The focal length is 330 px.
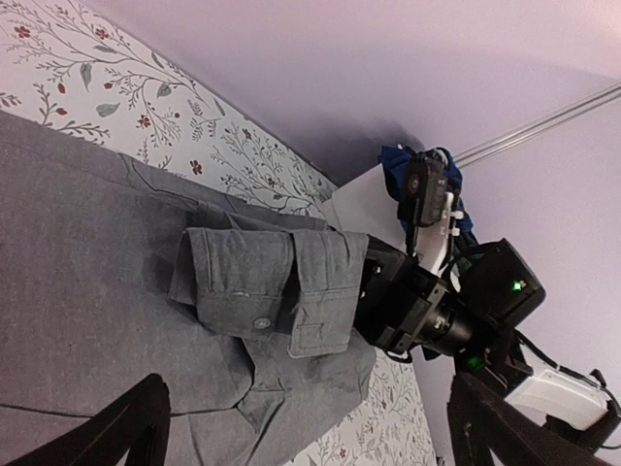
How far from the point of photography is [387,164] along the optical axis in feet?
1.50

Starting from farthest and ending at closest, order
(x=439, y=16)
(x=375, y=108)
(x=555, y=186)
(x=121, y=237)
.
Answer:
(x=555, y=186), (x=375, y=108), (x=439, y=16), (x=121, y=237)

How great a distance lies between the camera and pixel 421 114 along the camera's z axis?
0.60m

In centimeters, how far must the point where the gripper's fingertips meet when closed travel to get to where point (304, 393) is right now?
24.2

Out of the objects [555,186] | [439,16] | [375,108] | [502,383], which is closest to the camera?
[502,383]

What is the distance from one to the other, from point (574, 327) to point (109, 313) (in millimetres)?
888

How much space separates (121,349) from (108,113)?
189 mm

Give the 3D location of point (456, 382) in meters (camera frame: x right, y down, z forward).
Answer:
(0.047, 0.048, 0.089)

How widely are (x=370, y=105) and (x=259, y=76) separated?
0.700 feet

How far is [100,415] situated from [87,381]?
99mm

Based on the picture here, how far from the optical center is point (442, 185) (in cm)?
23.6

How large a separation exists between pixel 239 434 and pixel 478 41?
61.6 cm

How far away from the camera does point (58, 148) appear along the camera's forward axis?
16.9 centimetres

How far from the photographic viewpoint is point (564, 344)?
595 millimetres

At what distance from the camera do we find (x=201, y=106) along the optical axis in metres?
0.36

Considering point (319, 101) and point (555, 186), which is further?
point (555, 186)

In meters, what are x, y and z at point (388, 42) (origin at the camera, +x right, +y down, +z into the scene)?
(0.118, -0.271, 0.420)

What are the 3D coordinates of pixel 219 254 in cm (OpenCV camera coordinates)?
(-5.0, 1.5, 18.5)

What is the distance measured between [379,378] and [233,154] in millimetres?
420

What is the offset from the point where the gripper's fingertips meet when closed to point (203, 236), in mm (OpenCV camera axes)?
(-61, -47, 91)

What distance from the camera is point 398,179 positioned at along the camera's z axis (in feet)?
1.45

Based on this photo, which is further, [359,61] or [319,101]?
[319,101]

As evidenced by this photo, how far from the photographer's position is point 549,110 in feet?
2.19

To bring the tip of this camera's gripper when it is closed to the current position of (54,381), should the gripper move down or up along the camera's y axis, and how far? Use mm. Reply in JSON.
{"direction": "down", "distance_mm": 23}

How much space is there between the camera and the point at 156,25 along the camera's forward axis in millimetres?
305

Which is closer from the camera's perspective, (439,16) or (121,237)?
(121,237)

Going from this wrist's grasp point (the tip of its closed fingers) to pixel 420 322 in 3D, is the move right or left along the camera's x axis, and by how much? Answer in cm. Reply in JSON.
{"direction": "right", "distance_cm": 8.0}
